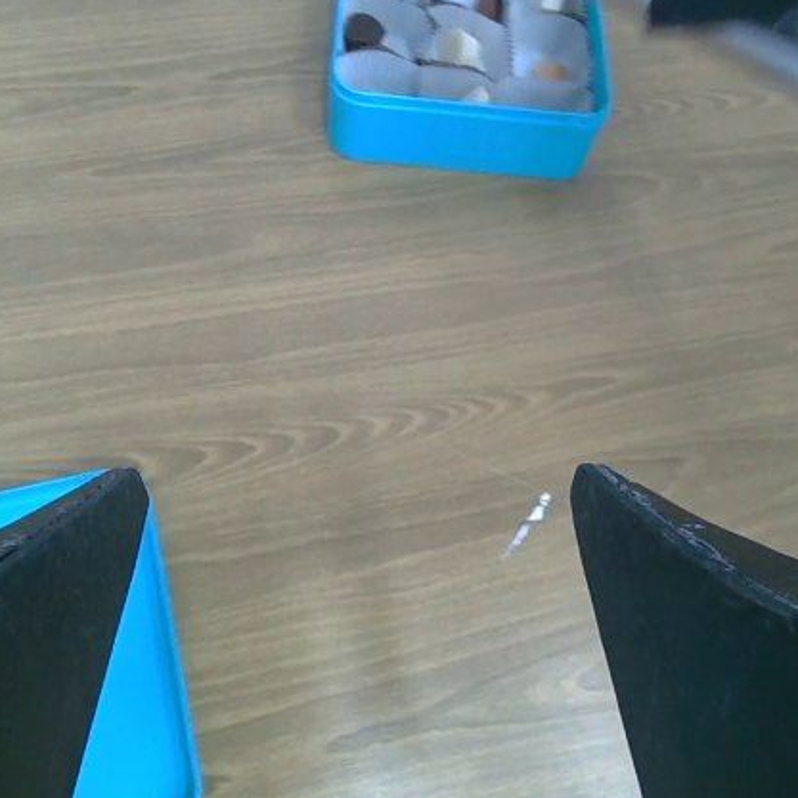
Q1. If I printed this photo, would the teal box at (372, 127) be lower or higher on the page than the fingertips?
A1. higher

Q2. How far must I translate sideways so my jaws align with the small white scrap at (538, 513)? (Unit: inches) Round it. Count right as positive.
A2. 4

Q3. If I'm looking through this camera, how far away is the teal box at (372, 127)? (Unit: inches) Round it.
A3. 19

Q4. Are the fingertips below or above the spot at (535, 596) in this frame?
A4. above

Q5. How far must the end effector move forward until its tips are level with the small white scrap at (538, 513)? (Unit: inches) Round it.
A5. 6

